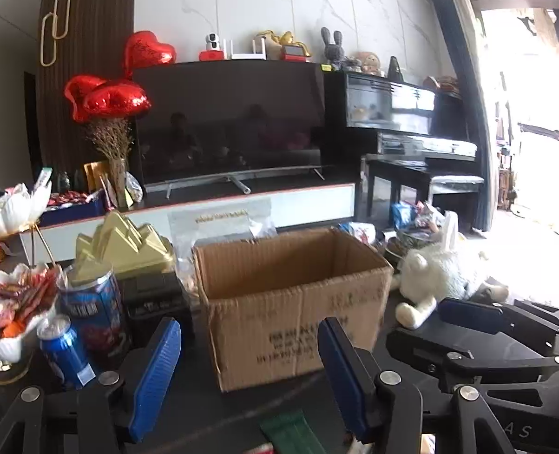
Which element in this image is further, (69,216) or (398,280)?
(69,216)

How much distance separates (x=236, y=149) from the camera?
167.9cm

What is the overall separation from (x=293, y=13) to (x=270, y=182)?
4.158 ft

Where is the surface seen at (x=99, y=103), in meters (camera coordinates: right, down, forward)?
(-0.837, -0.617, 1.081)

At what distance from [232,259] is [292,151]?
1.503 metres

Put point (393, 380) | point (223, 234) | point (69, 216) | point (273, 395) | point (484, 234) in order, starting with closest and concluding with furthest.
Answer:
point (393, 380)
point (273, 395)
point (223, 234)
point (69, 216)
point (484, 234)

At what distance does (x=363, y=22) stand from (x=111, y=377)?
2544 mm

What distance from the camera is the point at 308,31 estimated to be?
168.5cm

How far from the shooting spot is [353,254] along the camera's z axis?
432mm

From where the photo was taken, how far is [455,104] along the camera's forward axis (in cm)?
202.2

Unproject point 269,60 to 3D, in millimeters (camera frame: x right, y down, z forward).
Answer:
(-37, -1030, 1547)

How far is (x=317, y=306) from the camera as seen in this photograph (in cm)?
31.4

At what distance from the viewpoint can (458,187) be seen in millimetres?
1759

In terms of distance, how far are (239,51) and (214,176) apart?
851mm

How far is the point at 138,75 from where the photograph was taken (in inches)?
51.28

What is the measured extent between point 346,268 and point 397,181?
68.33 inches

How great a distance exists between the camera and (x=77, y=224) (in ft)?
3.838

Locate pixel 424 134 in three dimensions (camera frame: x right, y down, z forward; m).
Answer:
(0.946, -0.606, 1.622)

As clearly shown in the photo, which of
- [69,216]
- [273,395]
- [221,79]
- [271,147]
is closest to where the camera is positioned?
[273,395]

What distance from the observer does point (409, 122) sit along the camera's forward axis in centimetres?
191.3

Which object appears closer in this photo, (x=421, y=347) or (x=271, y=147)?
(x=421, y=347)

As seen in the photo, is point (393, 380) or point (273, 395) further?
point (273, 395)

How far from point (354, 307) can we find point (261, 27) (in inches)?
75.02
